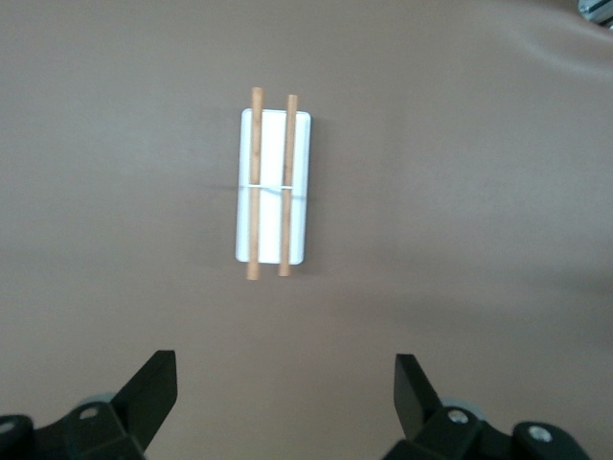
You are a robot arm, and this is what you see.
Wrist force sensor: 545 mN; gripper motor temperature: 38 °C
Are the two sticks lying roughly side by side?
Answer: Yes, they are.
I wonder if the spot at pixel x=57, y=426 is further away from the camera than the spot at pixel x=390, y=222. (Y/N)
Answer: N
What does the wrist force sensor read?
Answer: The wrist force sensor reads 545 mN.
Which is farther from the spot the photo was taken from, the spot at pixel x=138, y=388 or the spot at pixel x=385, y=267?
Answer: Looking at the spot at pixel x=138, y=388 and the spot at pixel x=385, y=267, the one further back is the spot at pixel x=385, y=267.
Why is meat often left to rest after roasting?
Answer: Resting helps the meat keep its juices when it is cut.
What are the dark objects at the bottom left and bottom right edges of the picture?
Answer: They are the fingers of the gripper.
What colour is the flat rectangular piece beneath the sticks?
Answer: The flat rectangular piece is white.
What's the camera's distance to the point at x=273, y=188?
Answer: The scene depth at the point at x=273, y=188 is 487 millimeters.
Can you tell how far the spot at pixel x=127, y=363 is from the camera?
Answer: In this image, the depth of the spot at pixel x=127, y=363 is roughly 613 millimeters.
